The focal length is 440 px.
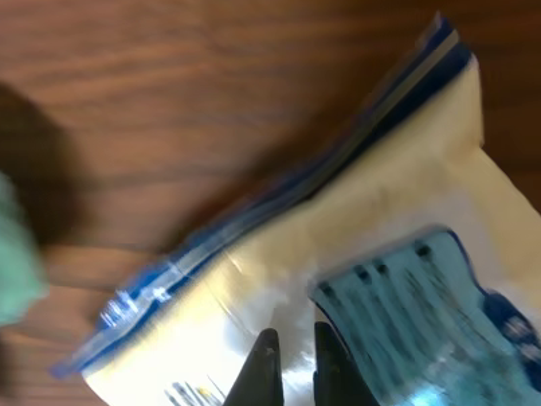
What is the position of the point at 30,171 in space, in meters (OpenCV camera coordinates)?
(-0.075, -0.010, 0.137)

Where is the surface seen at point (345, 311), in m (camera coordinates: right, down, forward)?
(0.017, 0.024, 0.097)

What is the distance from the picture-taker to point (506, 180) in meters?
0.10

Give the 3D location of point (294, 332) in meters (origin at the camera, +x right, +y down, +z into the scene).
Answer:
(0.006, 0.030, 0.100)

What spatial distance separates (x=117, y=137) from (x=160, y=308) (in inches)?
1.97

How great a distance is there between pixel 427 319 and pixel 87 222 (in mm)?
101

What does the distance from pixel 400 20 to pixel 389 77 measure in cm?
1.3

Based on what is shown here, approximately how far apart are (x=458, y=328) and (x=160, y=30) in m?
0.10

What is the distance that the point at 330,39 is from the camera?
0.350 feet

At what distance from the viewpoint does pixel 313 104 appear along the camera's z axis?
110 millimetres

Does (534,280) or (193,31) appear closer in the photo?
(534,280)

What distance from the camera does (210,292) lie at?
10.8 centimetres

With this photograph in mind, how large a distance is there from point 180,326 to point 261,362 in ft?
0.14

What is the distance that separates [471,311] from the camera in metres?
0.09

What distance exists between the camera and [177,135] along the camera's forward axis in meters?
0.12

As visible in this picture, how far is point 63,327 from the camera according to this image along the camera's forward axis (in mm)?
144

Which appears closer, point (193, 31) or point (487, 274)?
point (487, 274)

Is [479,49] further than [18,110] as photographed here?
No

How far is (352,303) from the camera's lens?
0.10 meters

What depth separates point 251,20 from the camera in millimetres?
111

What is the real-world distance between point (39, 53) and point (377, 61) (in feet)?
0.32
